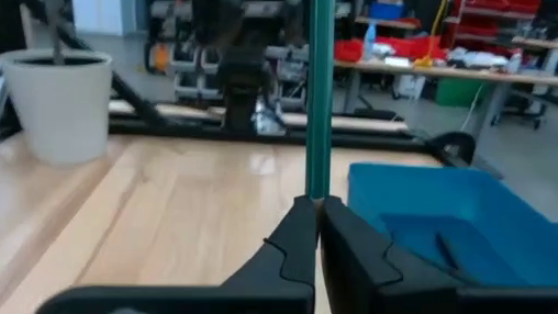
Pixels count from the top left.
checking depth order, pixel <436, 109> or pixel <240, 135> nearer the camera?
Pixel <240, 135>.
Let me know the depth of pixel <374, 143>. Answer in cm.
64.8 cm.
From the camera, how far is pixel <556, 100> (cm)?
331.8 cm.
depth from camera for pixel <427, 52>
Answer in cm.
240.8 cm.
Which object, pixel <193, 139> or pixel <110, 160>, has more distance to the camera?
Pixel <193, 139>.
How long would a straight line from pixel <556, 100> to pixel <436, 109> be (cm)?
109.8 cm.
